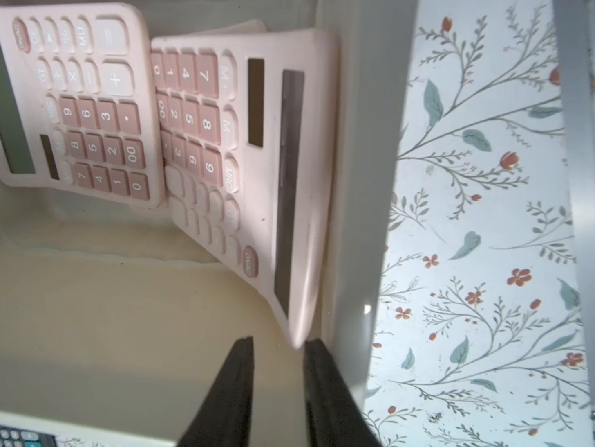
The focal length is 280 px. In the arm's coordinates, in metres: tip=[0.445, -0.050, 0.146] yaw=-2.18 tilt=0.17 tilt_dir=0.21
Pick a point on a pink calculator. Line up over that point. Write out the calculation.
Pink calculator: pixel (54, 69)
Spot straight below the gripper: (289, 306)
Gap right in the picture ~ -0.156 m
Gap up in the picture ~ 0.090 m
Picture right, in the arm's axes = (cos(yaw), sin(yaw)) = (cos(-2.18), sin(-2.18)) = (-0.572, -0.820)
Picture up, in the arm's axes = (-sin(yaw), cos(yaw)) = (0.820, -0.572)
Move = gap right * picture right + gap up * picture up = -0.156 * (-0.572, -0.820) + 0.090 * (0.820, -0.572) = (0.163, 0.076) m
Target = tip + move = (0.445, -0.050) + (0.163, 0.076) = (0.608, 0.026) m
Distance to move = sqrt(0.163**2 + 0.076**2) = 0.180 m
Lined up to begin with (within 0.02 m)? 0.180 >= 0.02, so no
